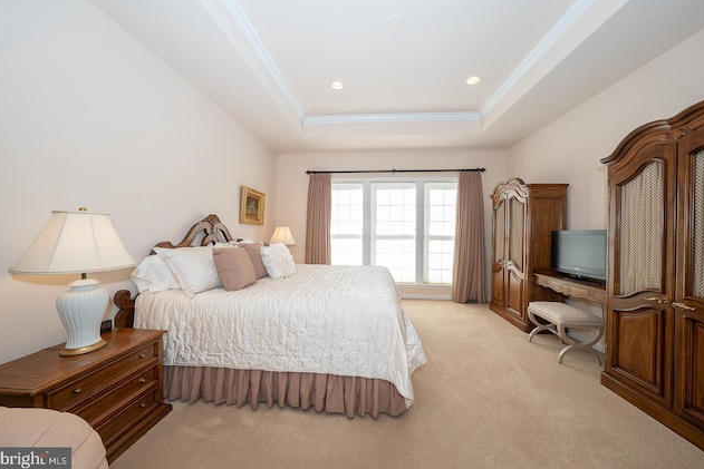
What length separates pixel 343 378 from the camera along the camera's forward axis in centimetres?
181

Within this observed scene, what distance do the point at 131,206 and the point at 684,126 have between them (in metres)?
3.75

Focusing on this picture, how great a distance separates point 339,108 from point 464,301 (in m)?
3.63

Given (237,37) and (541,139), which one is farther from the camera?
(541,139)

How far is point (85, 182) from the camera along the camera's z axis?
174 cm

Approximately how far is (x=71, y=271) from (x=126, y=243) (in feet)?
2.92

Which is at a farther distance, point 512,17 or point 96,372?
point 512,17

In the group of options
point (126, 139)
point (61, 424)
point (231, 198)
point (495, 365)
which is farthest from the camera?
point (231, 198)

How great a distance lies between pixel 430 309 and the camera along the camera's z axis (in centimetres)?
425

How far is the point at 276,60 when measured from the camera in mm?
2710

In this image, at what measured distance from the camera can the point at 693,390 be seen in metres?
1.61

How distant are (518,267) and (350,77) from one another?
10.2 ft

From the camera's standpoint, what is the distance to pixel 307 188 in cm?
497

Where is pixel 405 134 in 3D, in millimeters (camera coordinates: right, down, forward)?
(782, -1464, 3955)

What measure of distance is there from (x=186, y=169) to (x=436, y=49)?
2.62m

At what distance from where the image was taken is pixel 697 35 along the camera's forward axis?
1.98 m

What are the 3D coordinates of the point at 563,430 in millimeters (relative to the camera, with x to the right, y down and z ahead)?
(1324, 1224, 1699)

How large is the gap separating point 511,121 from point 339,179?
2725 mm

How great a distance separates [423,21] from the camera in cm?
219

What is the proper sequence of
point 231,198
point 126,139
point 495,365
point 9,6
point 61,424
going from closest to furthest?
point 61,424 → point 9,6 → point 126,139 → point 495,365 → point 231,198

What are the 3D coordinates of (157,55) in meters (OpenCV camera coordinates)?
(-1.61, -1.49, 2.26)

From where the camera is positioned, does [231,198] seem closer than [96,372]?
No

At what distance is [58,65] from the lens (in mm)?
1577
